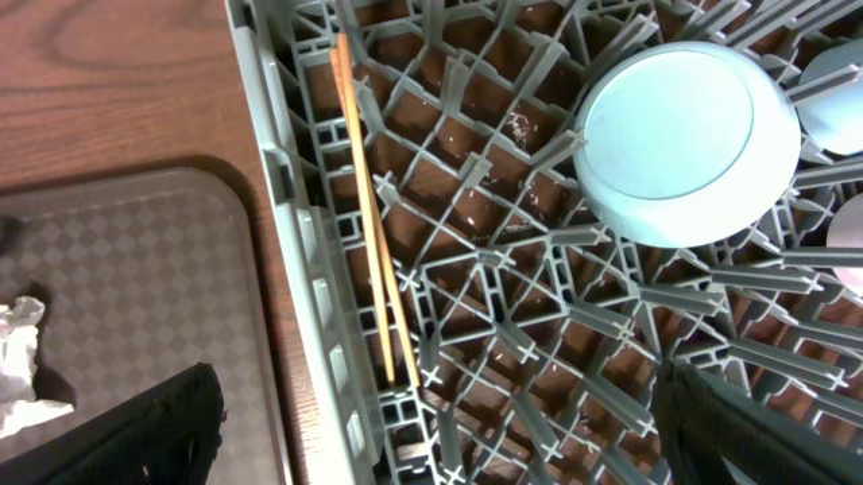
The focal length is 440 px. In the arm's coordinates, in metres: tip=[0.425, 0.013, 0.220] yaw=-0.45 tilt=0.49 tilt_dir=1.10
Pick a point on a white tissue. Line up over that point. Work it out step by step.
White tissue: at (24, 411)
Where the gripper would land: (424, 308)
Offset right in the picture ≈ -0.275 m
Offset up in the picture ≈ -0.073 m
Picture right, in the arm's axes = (cos(yaw), sin(yaw)) = (cos(-0.45), sin(-0.45)) = (0.900, -0.435)
Picture up, in the arm's axes = (-sin(yaw), cos(yaw)) = (0.435, 0.900)
Move = offset right × picture right + offset up × picture up = -0.275 × (0.900, -0.435) + (-0.073) × (0.435, 0.900) = (-0.279, 0.054) m
New position = tip + move = (0.425, 0.013) + (-0.279, 0.054) = (0.146, 0.067) m
Length of the move = √((-0.279)² + 0.054²) = 0.284 m
Lined up to begin with (within 0.02 m)? 0.284 ≥ 0.02, so no
